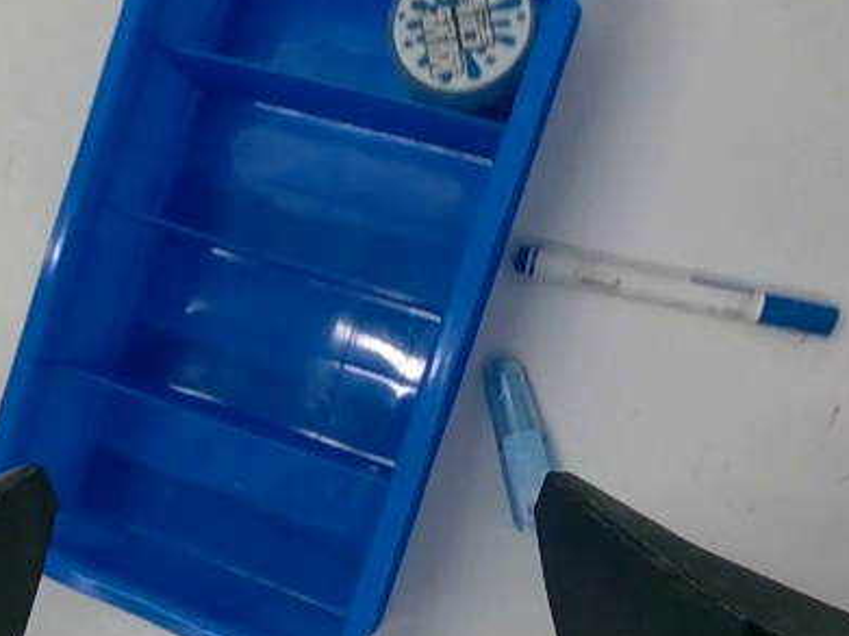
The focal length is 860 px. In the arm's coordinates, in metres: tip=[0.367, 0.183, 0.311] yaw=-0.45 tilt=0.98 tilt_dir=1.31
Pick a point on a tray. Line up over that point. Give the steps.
Tray: at (261, 300)
Going straight down, the gripper lands at: (474, 463)
Gap right in the image ≈ -0.110 m
Gap up in the image ≈ 0.086 m
Image right, in the arm's axes = (cos(yaw), sin(yaw)) = (cos(-0.45), sin(-0.45)) = (0.900, -0.435)
Image up, in the arm's axes = (-sin(yaw), cos(yaw)) = (0.435, 0.900)
Move = gap right × image right + gap up × image up = -0.110 × (0.900, -0.435) + 0.086 × (0.435, 0.900) = (-0.062, 0.125) m
New position = tip + move = (0.367, 0.183) + (-0.062, 0.125) = (0.305, 0.308) m
Length of the move = √((-0.062)² + 0.125²) = 0.140 m
Lined up to begin with (within 0.02 m)? 0.140 ≥ 0.02, so no
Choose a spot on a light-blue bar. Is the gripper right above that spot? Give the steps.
Light-blue bar: at (517, 435)
Going straight down, the gripper lands at: (474, 463)
Gap right in the image ≈ 0.023 m
Gap up in the image ≈ 0.013 m
Image right, in the arm's axes = (cos(yaw), sin(yaw)) = (cos(-0.45), sin(-0.45)) = (0.900, -0.435)
Image up, in the arm's axes = (-sin(yaw), cos(yaw)) = (0.435, 0.900)
Move = gap right × image right + gap up × image up = 0.023 × (0.900, -0.435) + 0.013 × (0.435, 0.900) = (0.026, 0.002) m
New position = tip + move = (0.367, 0.183) + (0.026, 0.002) = (0.393, 0.185) m
Length of the move = √(0.026² + 0.002²) = 0.026 m
Lined up (within 0.02 m)? 0.026 ≥ 0.02, so no
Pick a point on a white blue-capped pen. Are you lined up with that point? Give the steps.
White blue-capped pen: at (676, 287)
Going straight down, the gripper lands at: (474, 463)
Gap right in the image ≈ 0.096 m
Gap up in the image ≈ 0.083 m
Image right, in the arm's axes = (cos(yaw), sin(yaw)) = (cos(-0.45), sin(-0.45)) = (0.900, -0.435)
Image up, in the arm's axes = (-sin(yaw), cos(yaw)) = (0.435, 0.900)
Move = gap right × image right + gap up × image up = 0.096 × (0.900, -0.435) + 0.083 × (0.435, 0.900) = (0.123, 0.033) m
New position = tip + move = (0.367, 0.183) + (0.123, 0.033) = (0.490, 0.216) m
Length of the move = √(0.123² + 0.033²) = 0.127 m
Lined up (within 0.02 m)? 0.127 ≥ 0.02, so no
